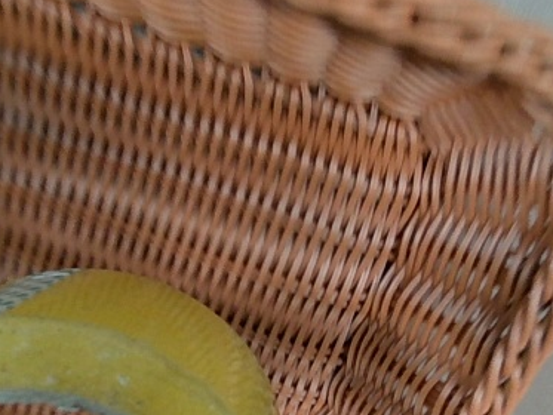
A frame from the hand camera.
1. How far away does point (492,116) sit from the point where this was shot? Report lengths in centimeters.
The depth is 17.2 centimeters.
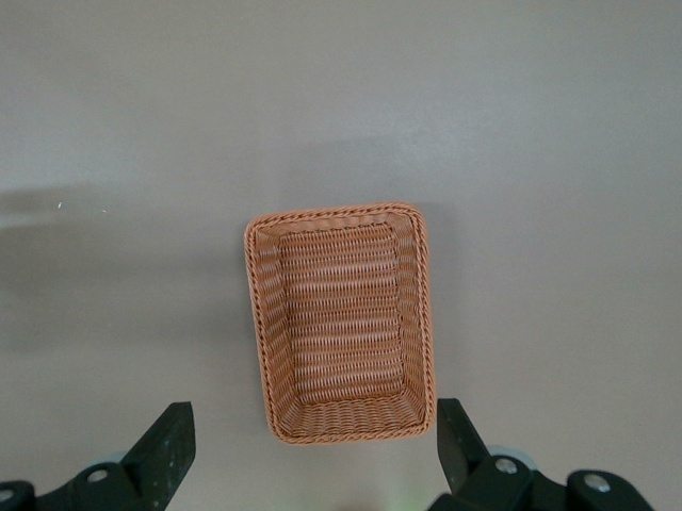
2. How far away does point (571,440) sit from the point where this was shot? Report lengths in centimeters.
The depth is 65.7 centimeters.
